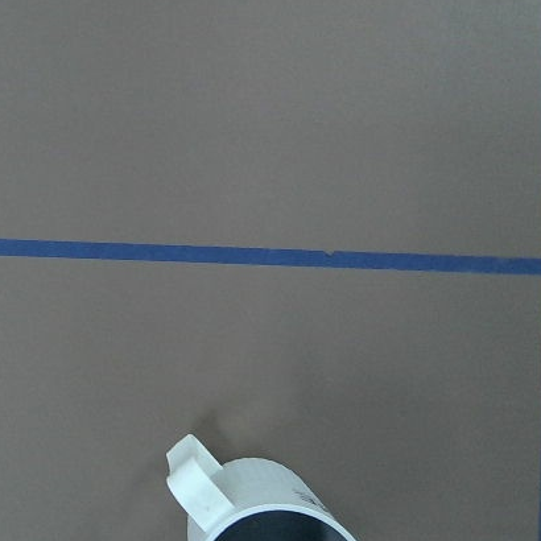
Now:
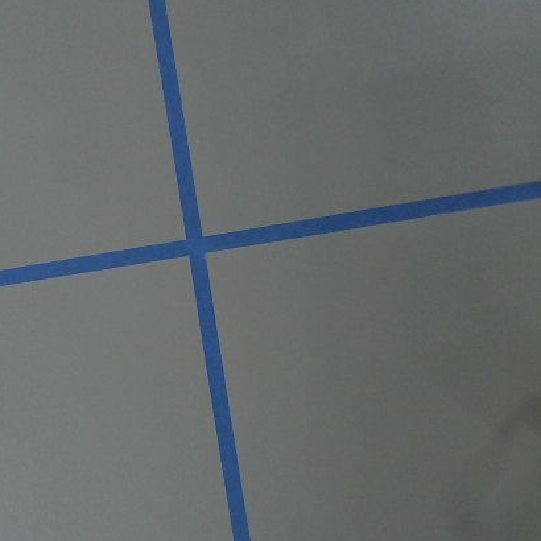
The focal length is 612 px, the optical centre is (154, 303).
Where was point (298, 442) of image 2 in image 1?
out of view
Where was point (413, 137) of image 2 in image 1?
[109, 180]
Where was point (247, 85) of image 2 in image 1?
out of view
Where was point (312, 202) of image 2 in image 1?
[2, 223]
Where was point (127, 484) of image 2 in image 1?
out of view
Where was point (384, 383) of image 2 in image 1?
[36, 410]
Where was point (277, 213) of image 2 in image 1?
out of view
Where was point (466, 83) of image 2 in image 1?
[169, 138]
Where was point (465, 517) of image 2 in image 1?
out of view
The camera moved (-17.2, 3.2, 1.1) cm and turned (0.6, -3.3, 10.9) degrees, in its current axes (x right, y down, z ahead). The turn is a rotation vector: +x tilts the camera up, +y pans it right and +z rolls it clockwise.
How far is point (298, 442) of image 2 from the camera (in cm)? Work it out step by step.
Same point in image 1: out of view, so can't triangulate
Depth ≈ 36.5 cm
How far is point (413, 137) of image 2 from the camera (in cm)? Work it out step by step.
Same point in image 1: (109, 180)
Lens distortion: small
Without the rotation = (109, 180) rotated by (-0.6, 3.3, -10.9) degrees = (122, 194)
Disparity in x = 122 − 413 = -291 px
Pixels from centre = 122 − 154 = -32 px
Depth = (focal length × move right − pixels from centre × move ahead) ÷ disparity = (612 × (-17.2) − (-32) × 1.1) ÷ (-291) = (-10526.4 − (-35.2)) ÷ (-291) = -10491.2 ÷ (-291) = 36.1 cm
